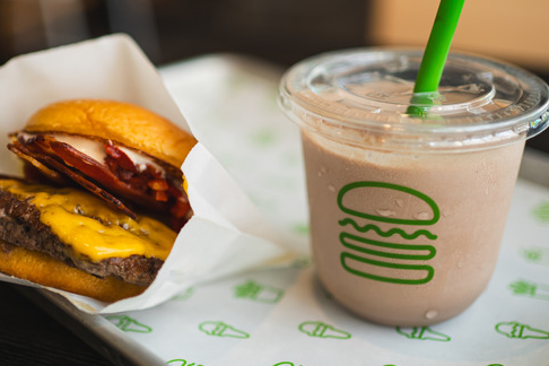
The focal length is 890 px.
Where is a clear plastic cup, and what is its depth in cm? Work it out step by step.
Location: (409, 175)
Endpoints: (395, 324), (420, 51)
Apparent size = sqrt((420 - 395)^2 + (324 - 51)^2) = 274 px
Actual size: about 10.2 cm
Depth = focal length * actual size / apparent size = 890 * 10.2 / 274 = 33.1 cm
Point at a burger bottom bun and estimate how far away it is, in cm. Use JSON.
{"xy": [46, 270], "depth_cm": 32.9}
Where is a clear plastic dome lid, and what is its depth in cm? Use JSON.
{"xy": [411, 116], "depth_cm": 31.6}
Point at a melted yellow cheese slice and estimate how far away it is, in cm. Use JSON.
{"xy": [90, 221], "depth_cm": 32.5}
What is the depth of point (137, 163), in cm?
34.1
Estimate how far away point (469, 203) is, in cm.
32.2
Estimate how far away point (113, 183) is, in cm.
33.4
